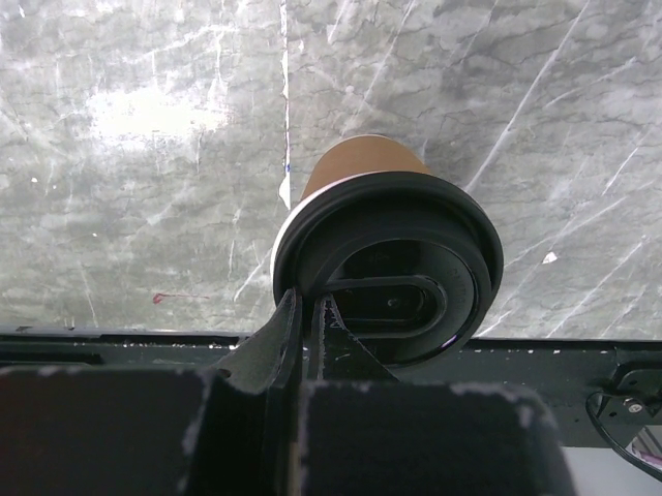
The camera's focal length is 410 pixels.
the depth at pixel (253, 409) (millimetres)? approximately 45 millimetres
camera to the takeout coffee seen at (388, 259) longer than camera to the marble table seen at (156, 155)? nope
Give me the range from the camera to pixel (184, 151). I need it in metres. approximately 0.228 metres
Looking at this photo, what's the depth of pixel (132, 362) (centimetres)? approximately 31.5 centimetres
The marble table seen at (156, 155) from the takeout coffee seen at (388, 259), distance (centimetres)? approximately 16.1 centimetres
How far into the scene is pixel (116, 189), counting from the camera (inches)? approximately 9.5 inches
